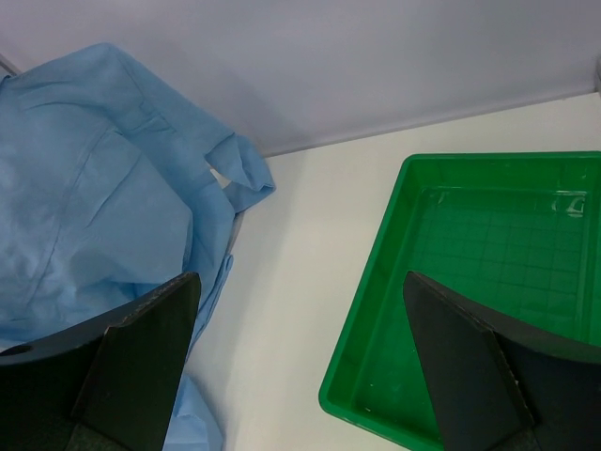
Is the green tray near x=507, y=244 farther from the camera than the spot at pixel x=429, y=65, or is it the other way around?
the spot at pixel x=429, y=65
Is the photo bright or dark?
The photo is fairly bright and evenly lit.
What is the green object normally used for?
holding or carrying items
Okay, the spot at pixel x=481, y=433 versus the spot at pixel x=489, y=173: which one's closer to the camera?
the spot at pixel x=481, y=433
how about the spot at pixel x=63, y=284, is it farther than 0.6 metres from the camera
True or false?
false
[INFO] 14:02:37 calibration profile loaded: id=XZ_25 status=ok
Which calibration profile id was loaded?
The loaded calibration profile id was XZ_25.
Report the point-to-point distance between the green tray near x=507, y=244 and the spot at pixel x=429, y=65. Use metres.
0.310 metres
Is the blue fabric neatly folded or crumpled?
The blue fabric is loosely crumpled.
